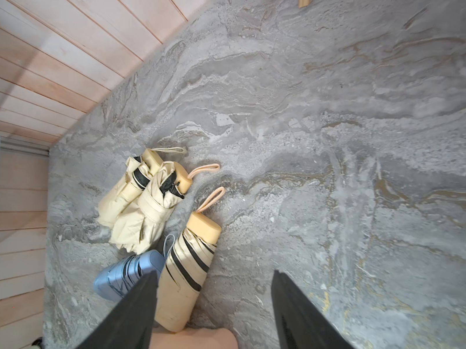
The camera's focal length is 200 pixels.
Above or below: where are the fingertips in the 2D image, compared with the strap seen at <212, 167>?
below
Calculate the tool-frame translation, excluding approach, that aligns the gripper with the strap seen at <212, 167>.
8 mm to the left / 49 mm down
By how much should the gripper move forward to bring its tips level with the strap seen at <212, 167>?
227 mm
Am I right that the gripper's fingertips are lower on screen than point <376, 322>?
no
